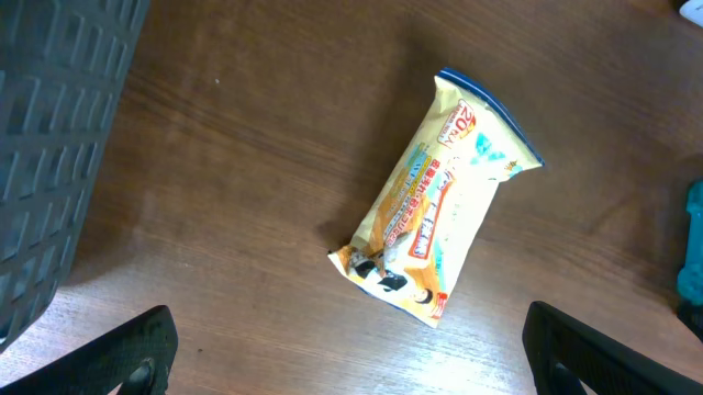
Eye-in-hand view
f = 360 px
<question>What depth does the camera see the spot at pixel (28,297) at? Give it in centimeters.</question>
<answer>Depth: 22.9 cm.</answer>
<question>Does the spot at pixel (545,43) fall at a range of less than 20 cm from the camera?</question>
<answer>No.</answer>
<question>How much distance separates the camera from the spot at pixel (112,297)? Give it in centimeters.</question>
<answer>It's 31.7 cm away.</answer>
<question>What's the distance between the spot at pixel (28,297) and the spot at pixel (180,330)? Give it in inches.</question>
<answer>I get 5.1 in.</answer>
